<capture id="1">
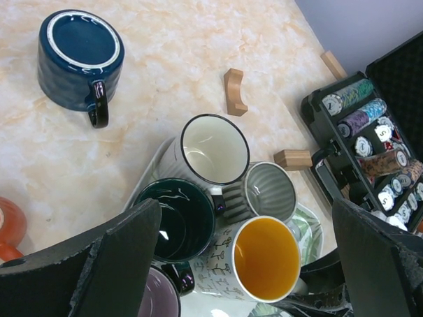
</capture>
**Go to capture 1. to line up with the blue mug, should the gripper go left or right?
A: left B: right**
A

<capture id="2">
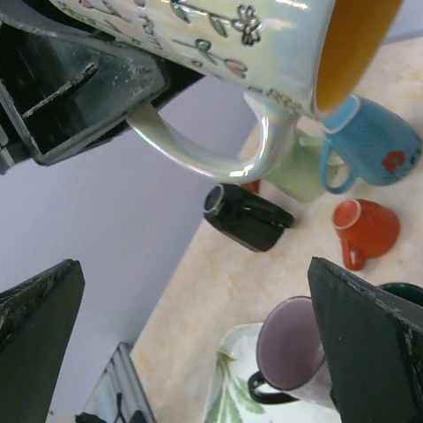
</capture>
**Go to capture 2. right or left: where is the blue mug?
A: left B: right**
B

